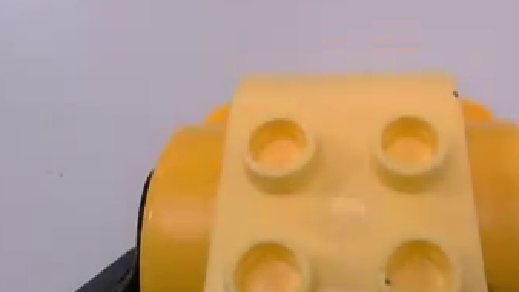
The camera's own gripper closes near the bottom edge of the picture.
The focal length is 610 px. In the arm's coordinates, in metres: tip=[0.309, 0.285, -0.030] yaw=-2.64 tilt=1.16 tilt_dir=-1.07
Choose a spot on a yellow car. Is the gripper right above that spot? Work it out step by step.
Yellow car: at (349, 215)
Going straight down, the gripper lands at: (353, 281)
Gap right in the picture ≈ -0.001 m
Gap up in the picture ≈ -0.003 m
Picture right, in the arm's axes = (cos(yaw), sin(yaw)) = (cos(-2.64), sin(-2.64)) = (-0.877, -0.481)
Picture up, in the arm's axes = (-sin(yaw), cos(yaw)) = (0.481, -0.877)
Move = gap right · picture right + gap up · picture up = -0.001 · (-0.877, -0.481) + (-0.003) · (0.481, -0.877) = (-0.001, 0.003) m
Goal = tip + move = (0.309, 0.285) + (-0.001, 0.003) = (0.308, 0.288) m
Length of the move = √((-0.001)² + 0.003²) = 0.003 m
Lined up (within 0.02 m)? 0.003 < 0.02, so yes
